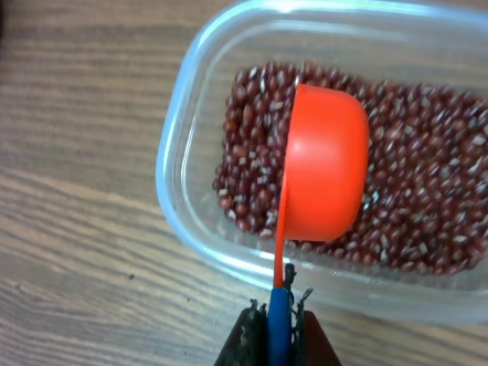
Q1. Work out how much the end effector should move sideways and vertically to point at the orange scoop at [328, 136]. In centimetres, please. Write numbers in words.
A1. right one centimetre and up four centimetres

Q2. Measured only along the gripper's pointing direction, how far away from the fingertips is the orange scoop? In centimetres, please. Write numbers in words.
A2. five centimetres

